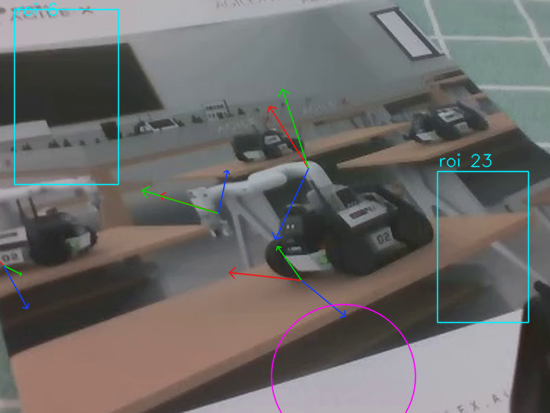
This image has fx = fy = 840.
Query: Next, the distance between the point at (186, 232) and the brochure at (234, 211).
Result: 0.9 inches.
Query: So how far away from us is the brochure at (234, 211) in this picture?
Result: 12.9 inches.
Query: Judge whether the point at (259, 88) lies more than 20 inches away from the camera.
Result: No.
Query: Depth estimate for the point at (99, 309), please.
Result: 11.3 inches.
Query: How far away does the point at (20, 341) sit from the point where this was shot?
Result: 10.8 inches.
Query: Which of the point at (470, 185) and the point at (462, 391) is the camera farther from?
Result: The point at (470, 185).
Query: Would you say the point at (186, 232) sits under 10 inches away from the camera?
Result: No.
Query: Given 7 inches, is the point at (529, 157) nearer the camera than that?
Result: No.
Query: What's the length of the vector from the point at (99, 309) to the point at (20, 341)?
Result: 1.1 inches.
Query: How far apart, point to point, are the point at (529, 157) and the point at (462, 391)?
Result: 5.3 inches.
